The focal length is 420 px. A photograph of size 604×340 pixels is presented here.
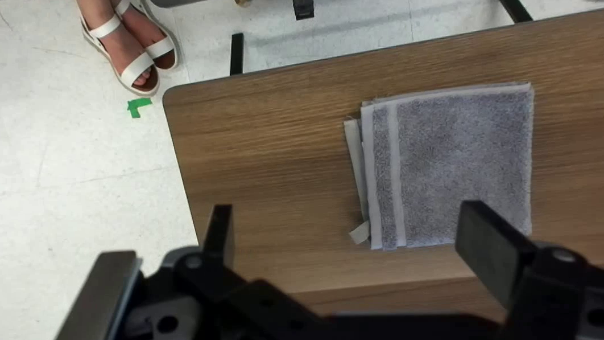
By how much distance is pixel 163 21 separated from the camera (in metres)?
1.141

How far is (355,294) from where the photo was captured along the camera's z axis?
55.3 centimetres

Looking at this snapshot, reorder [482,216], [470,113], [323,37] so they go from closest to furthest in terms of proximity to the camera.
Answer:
[482,216] → [470,113] → [323,37]

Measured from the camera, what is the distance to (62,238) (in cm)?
138.0

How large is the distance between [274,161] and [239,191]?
6.0 cm

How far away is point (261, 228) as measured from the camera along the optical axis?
1.733 feet

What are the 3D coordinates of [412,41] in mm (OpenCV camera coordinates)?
(290, -341, 1128)

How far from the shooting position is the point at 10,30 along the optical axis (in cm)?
116.5

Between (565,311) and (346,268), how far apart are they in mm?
460

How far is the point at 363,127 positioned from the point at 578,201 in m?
0.265

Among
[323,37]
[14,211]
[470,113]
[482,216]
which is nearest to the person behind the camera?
[482,216]

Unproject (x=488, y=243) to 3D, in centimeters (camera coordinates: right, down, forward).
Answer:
(6.2, 2.5, 14.3)

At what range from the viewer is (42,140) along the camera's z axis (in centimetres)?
127.1

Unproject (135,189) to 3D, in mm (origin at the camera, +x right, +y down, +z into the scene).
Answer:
(-535, 64, 1308)

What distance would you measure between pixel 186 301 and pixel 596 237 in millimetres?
551

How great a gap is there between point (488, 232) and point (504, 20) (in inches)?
44.84

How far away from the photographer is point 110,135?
125.3cm

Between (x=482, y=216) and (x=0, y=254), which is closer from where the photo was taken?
(x=482, y=216)

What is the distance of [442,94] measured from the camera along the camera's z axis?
450 millimetres

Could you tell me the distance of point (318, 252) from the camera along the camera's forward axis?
1.754 feet

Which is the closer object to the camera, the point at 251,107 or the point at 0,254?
the point at 251,107

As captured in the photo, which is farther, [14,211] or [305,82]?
[14,211]

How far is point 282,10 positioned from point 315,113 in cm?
73.6
